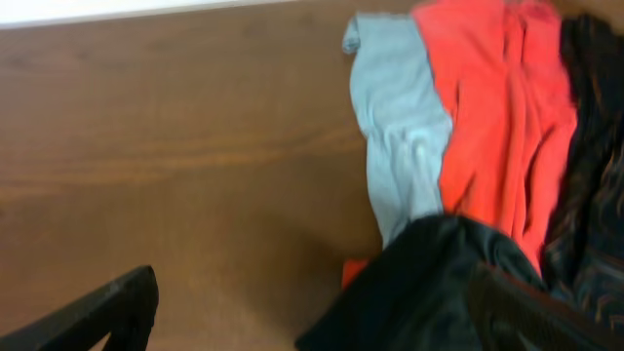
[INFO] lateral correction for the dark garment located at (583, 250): right
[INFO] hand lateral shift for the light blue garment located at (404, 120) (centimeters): right 10
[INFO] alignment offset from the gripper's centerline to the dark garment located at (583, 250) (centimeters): right 22; down 9
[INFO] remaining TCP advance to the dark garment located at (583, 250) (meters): 0.13
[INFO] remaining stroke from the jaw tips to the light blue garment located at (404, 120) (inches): 11
